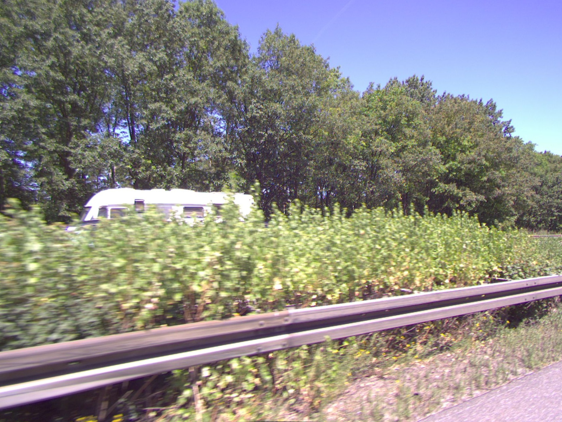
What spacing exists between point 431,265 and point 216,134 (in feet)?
88.0

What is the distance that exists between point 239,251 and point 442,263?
9.71 feet

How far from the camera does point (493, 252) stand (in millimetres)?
5893

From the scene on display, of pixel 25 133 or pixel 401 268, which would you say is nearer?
pixel 401 268

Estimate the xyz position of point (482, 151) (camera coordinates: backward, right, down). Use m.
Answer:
(-41.29, 24.09, -6.85)

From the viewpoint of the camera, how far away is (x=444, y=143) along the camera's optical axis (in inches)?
1966

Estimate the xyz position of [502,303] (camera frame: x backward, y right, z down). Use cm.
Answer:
(-470, 303, 121)

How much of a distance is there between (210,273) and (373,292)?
5.86 feet

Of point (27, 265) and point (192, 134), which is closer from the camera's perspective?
point (27, 265)

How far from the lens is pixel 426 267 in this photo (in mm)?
4243

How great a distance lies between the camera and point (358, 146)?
39913 mm

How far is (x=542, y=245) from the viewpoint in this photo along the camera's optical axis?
7.22 m

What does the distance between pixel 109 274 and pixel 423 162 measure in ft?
133

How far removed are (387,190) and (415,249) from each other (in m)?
34.5

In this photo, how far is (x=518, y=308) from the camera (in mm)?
5118

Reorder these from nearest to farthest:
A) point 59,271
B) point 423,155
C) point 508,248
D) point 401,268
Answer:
point 59,271, point 401,268, point 508,248, point 423,155

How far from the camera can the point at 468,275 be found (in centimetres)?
423

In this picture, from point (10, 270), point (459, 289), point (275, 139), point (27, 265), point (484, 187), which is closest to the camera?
point (10, 270)

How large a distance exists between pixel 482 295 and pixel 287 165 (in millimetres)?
32990

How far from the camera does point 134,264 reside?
2.55m

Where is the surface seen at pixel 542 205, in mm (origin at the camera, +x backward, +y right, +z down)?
(-56982, 43187, -904)

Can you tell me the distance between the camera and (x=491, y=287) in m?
4.22

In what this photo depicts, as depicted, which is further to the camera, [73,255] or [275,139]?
[275,139]
